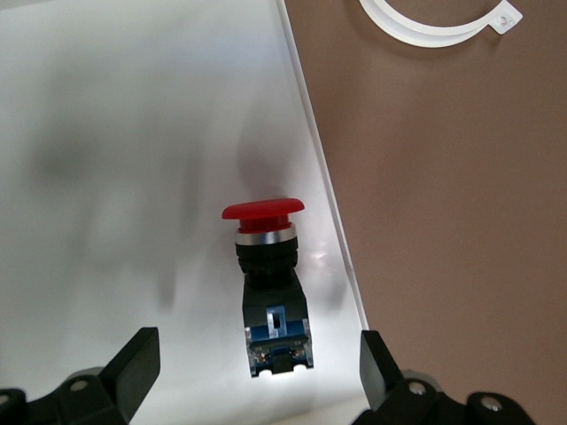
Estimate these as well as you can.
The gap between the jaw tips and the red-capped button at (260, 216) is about 5.9cm.
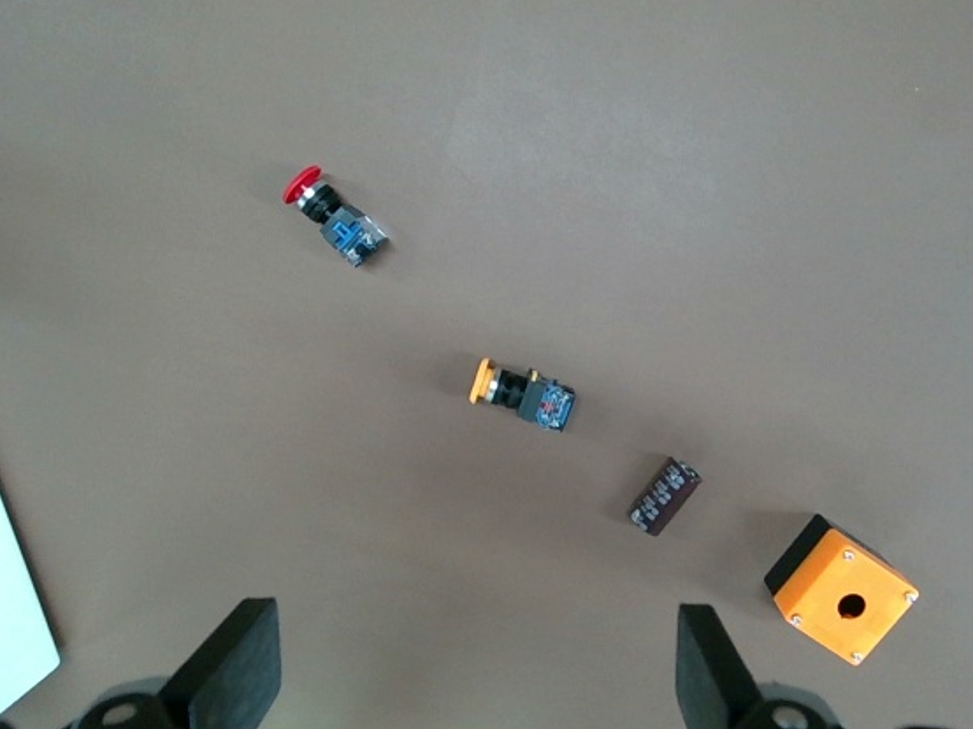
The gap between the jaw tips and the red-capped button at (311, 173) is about 43.3cm.
